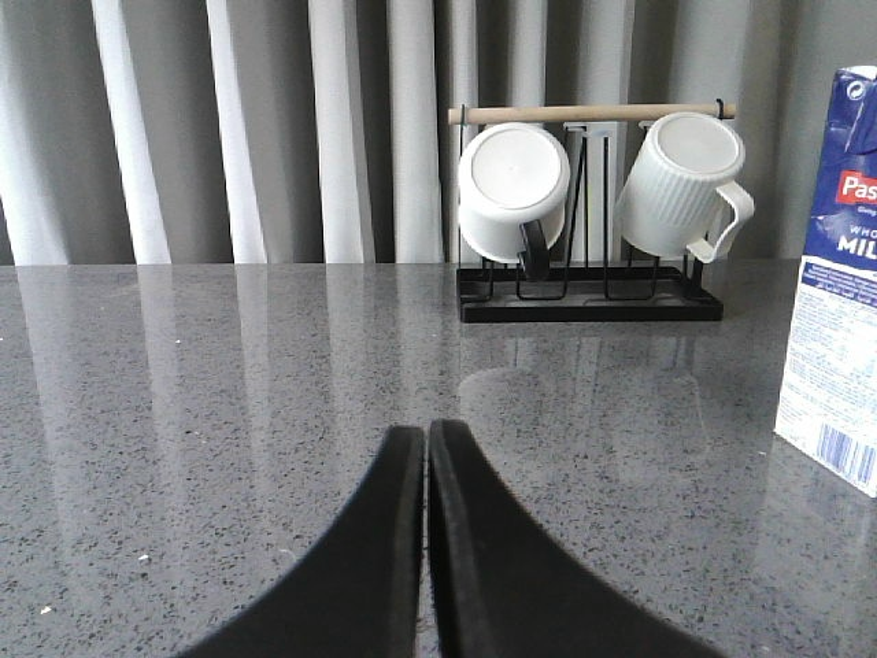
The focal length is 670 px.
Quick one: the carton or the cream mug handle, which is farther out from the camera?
the cream mug handle
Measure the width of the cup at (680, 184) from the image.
9.5cm
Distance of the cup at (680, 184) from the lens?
51.2cm
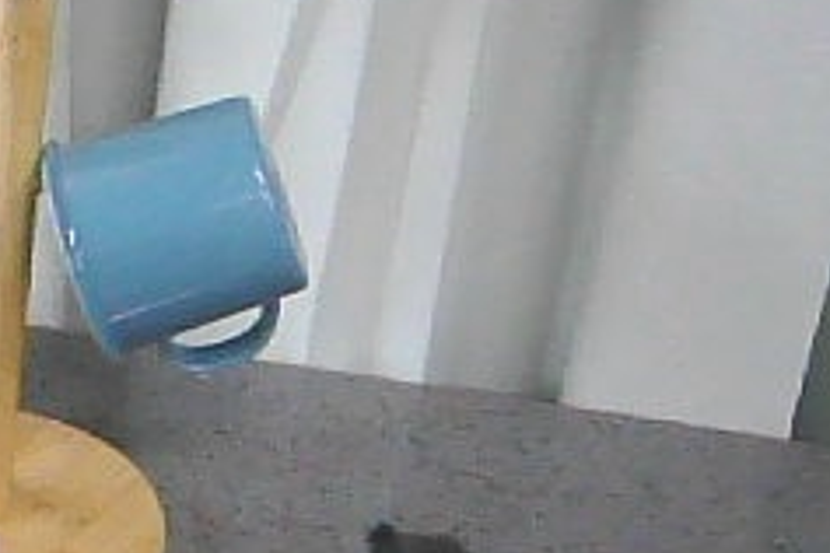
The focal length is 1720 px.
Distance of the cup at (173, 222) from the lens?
52.5cm
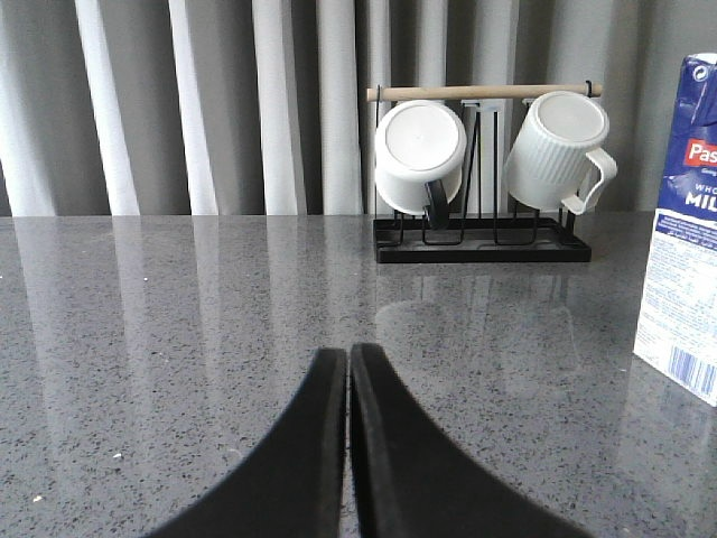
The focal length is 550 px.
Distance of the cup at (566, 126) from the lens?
51.6cm
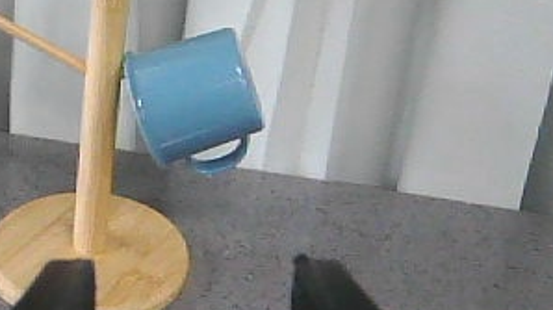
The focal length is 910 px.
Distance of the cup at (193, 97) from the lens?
52.6cm
